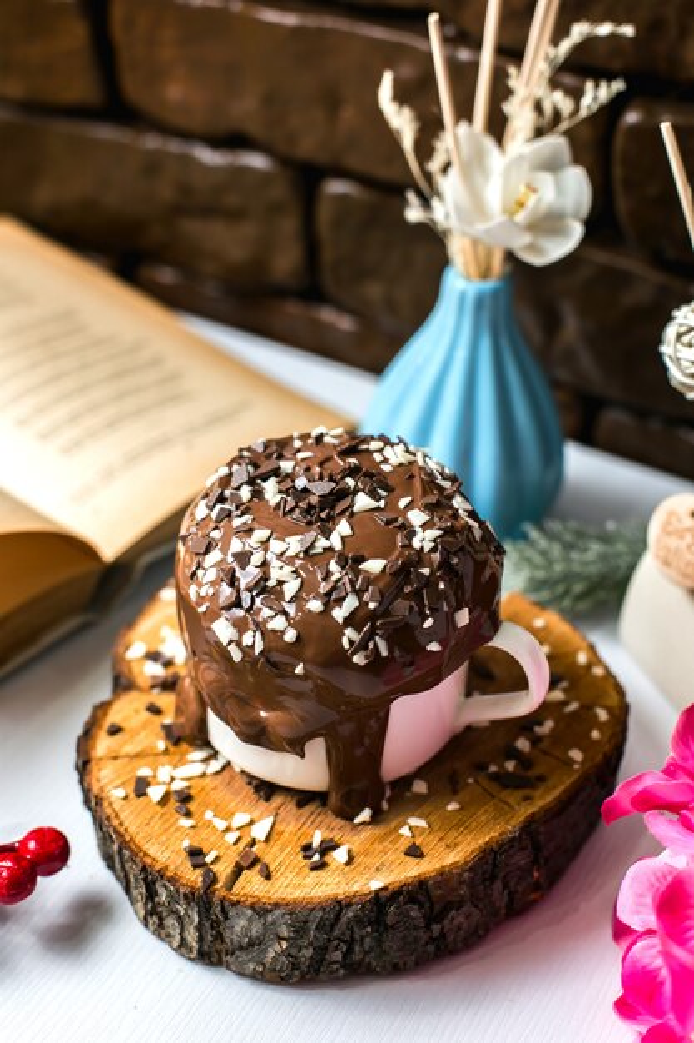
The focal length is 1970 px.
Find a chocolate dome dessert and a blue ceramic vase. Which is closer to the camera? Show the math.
Chocolate dome dessert: at (330, 595), depth ≈ 61.5 cm
Blue ceramic vase: at (478, 402), depth ≈ 75.3 cm
Comparison: 61.5 < 75.3
Closer to the camera: chocolate dome dessert
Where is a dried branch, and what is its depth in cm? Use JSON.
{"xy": [403, 129], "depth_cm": 72.1}
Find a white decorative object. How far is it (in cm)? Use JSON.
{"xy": [518, 195], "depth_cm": 71.1}
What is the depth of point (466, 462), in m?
0.760
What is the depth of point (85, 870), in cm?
66.5
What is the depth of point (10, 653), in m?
0.735
